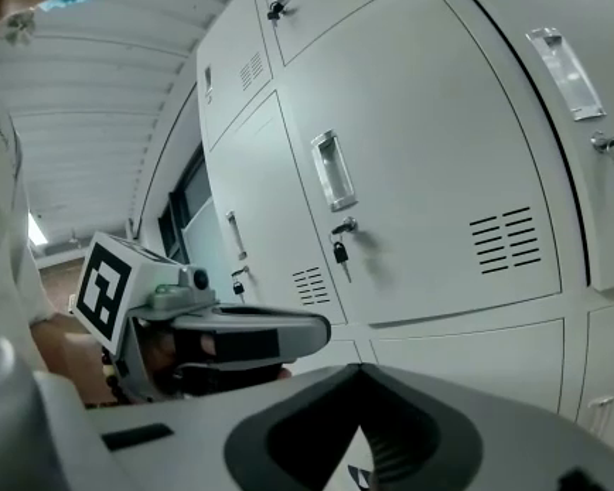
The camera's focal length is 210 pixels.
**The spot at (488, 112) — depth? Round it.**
15 cm

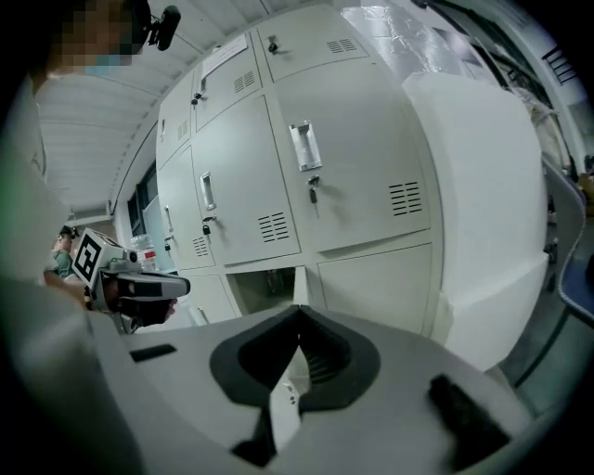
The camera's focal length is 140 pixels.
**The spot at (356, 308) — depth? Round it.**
31 cm

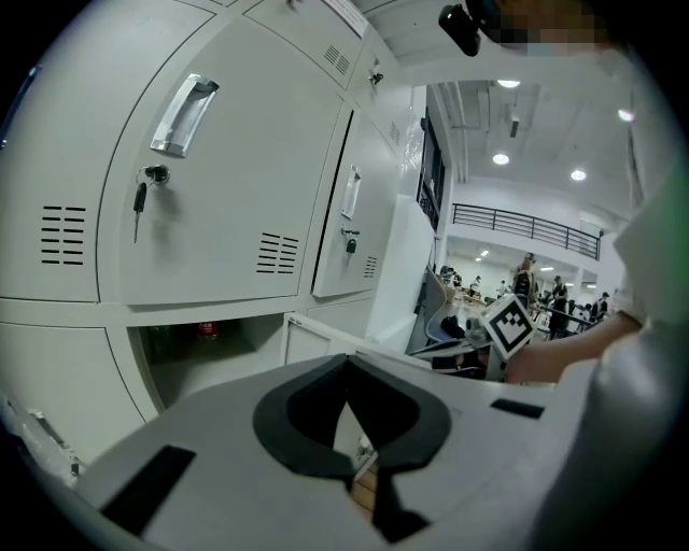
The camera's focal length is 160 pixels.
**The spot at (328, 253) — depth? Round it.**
31 cm

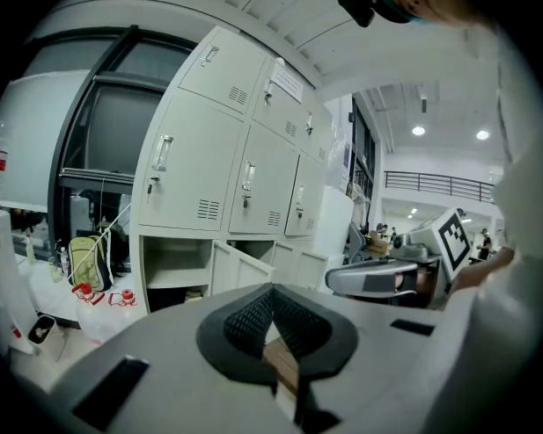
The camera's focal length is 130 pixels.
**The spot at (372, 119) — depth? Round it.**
358 cm

